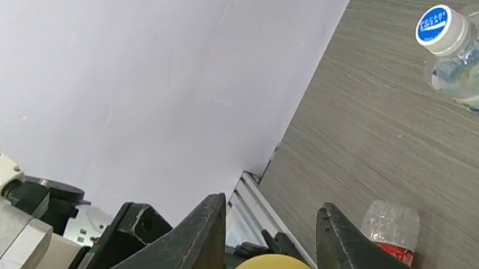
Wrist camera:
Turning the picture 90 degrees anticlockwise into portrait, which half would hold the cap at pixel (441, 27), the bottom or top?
top
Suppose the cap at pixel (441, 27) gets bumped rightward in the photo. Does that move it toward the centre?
no
